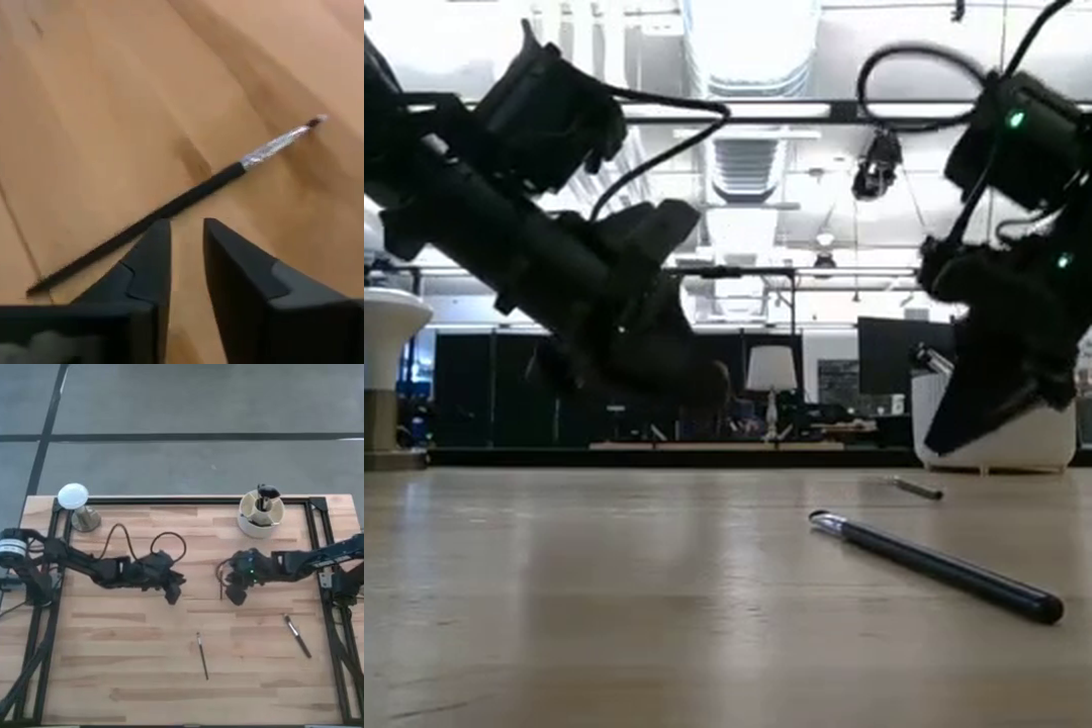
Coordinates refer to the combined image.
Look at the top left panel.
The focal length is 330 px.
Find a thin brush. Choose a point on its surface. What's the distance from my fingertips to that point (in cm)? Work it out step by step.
Where the fingertips would meet: pixel (193, 235), depth ≈ 10.9 cm
Thin brush: pixel (172, 207), depth ≈ 13.8 cm
Forward = object depth - fingertip depth = 13.8 - 10.9 = 2.9 cm
Right of the fingertips ≈ -0.6 cm
Down from the fingertips ≈ -0.6 cm
Total distance = √(forward² + right² + down²) = √(2.9² + (-0.6)² + (-0.6)²) = 3.0 cm
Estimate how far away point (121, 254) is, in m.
0.137
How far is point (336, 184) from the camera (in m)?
0.130
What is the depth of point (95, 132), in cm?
15.5
